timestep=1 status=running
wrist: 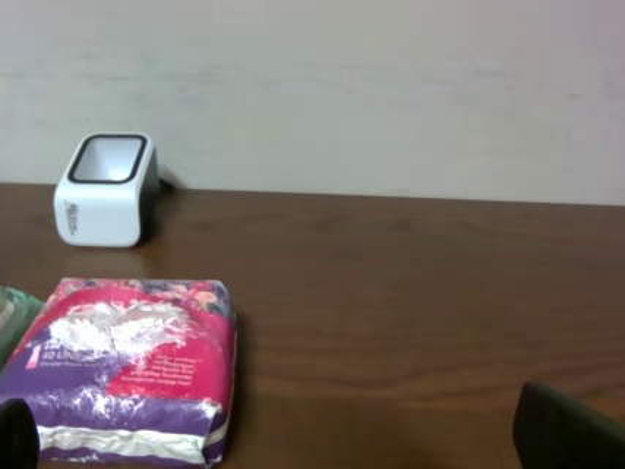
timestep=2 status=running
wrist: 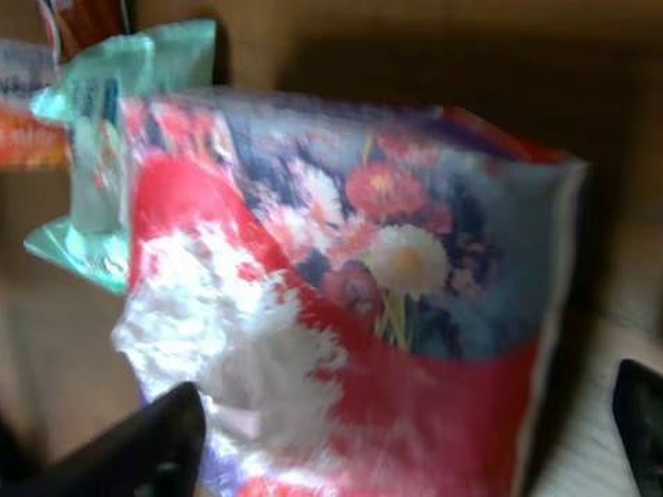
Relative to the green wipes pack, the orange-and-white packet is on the left in the image.
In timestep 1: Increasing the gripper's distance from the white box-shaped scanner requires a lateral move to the right.
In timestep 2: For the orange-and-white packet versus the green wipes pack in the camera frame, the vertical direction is down.
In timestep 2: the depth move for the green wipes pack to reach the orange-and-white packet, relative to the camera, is farther
